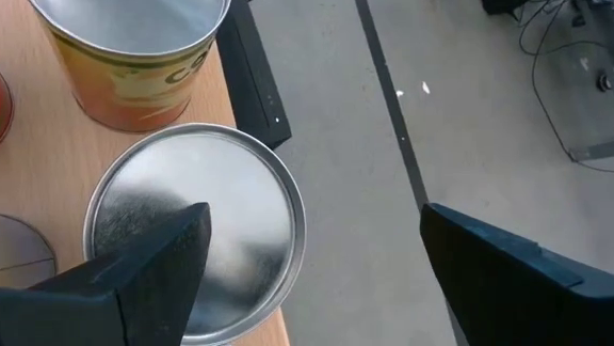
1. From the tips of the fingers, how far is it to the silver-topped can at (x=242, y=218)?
0.03 meters.
